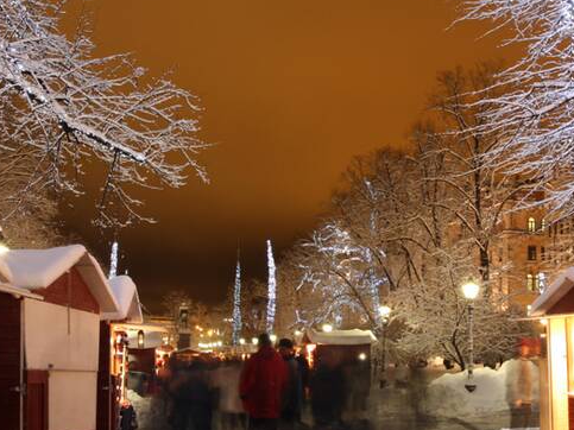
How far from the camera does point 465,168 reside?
3860 centimetres

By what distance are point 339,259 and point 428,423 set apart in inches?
833

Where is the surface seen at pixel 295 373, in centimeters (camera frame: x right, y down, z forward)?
(16, 294, 1719)

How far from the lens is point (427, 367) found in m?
48.8

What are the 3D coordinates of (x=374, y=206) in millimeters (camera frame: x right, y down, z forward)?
(4176, -418, 44121)

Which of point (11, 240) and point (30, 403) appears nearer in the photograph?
point (30, 403)

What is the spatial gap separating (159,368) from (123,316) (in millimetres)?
29350

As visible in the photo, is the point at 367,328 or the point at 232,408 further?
the point at 367,328

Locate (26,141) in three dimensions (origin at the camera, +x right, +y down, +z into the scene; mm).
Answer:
(-3375, -945, 12225)

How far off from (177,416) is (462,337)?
47.2 ft

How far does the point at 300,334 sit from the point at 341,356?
18.4 metres

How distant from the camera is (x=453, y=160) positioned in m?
39.6

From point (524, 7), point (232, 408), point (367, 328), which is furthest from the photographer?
point (367, 328)

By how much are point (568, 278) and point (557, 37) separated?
16.7ft

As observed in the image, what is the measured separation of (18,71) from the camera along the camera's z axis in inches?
424

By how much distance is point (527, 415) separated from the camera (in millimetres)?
26104

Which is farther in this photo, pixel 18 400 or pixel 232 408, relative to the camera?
pixel 232 408

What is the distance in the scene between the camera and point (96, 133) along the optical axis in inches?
454

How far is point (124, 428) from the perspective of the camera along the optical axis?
1743 centimetres

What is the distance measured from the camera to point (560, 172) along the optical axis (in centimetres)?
2199

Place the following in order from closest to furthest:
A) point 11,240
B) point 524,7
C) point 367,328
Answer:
point 524,7
point 11,240
point 367,328

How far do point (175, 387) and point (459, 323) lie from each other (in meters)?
11.6

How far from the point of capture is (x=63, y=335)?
12.4 meters
